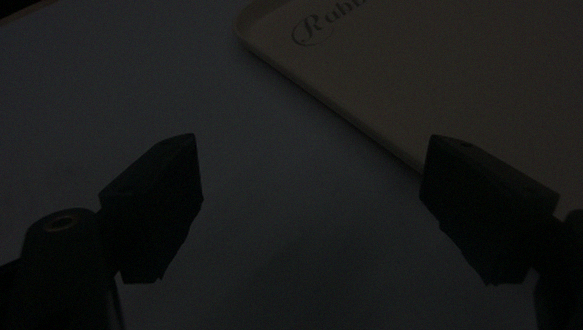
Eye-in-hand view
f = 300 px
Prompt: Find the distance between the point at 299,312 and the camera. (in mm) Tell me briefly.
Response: About 112 millimetres from the camera.

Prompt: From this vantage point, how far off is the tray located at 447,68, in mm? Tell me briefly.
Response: About 167 millimetres from the camera.

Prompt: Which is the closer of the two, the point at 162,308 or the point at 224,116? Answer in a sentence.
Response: That would be the point at 162,308.

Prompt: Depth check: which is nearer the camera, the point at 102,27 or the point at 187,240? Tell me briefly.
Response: The point at 187,240.

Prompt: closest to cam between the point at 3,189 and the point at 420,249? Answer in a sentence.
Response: The nearer one is the point at 420,249.

